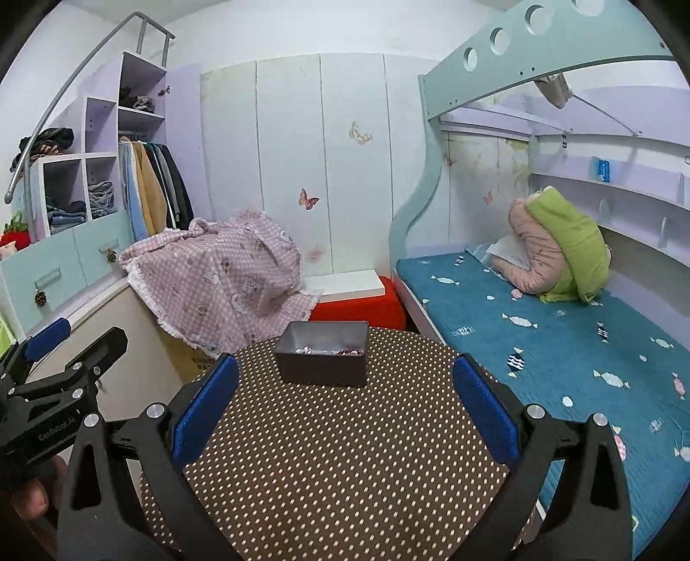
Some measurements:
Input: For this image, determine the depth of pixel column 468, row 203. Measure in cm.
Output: 162.7 centimetres, roughly.
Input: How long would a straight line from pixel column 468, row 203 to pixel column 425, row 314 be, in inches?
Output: Around 37.4 inches.
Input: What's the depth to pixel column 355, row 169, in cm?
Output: 151.5 centimetres or so.
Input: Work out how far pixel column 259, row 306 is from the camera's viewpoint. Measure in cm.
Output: 120.4 centimetres.
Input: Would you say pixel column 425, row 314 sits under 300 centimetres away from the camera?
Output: yes
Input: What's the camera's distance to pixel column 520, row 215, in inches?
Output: I'd say 47.0 inches.
